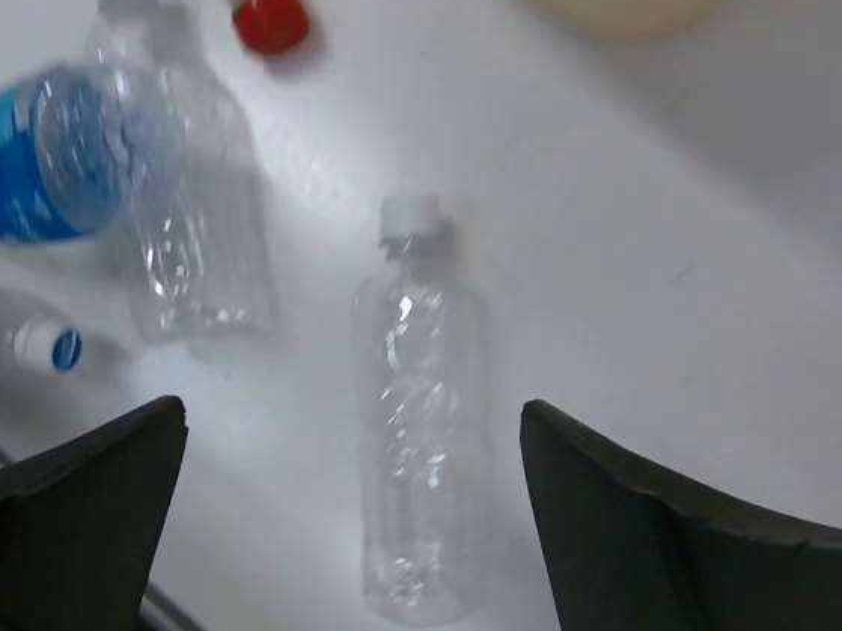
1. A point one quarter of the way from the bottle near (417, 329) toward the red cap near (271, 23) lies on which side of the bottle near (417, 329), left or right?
left
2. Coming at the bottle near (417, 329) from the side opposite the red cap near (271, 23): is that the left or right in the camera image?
right
